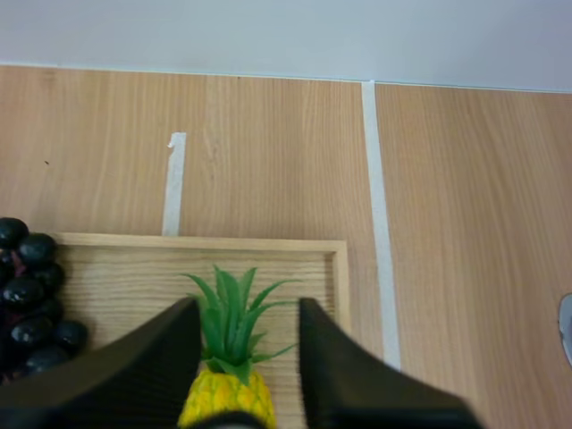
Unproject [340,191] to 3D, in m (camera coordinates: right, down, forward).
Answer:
(0.042, -0.022, 0.284)

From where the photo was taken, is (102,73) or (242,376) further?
(102,73)

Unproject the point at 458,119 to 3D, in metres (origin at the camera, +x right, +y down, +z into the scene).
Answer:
(0.154, -0.090, 0.312)

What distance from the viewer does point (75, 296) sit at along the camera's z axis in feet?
0.778

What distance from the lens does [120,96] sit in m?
0.292

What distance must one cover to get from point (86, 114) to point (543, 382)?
41.5cm

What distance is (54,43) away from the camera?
270 millimetres

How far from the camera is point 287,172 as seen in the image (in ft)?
0.935

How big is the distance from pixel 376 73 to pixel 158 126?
195 mm

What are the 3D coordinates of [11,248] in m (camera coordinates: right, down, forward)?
(-0.174, 0.019, 0.216)

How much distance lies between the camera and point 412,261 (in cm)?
27.3

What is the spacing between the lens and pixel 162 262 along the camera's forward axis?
0.249 meters

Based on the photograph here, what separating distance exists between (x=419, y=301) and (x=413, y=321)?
0.052ft

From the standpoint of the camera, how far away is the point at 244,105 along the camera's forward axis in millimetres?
299

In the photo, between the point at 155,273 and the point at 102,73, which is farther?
the point at 102,73

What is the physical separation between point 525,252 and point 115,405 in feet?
1.035

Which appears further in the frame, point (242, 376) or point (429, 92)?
point (429, 92)

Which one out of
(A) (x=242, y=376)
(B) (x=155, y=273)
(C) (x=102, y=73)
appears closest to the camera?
(A) (x=242, y=376)

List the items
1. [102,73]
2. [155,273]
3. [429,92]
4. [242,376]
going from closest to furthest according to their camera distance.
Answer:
[242,376], [155,273], [102,73], [429,92]

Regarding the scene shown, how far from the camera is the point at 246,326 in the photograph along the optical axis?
7.66 inches

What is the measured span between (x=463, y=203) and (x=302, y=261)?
148mm

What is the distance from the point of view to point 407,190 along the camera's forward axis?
0.289 m

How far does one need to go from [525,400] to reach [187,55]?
0.374m
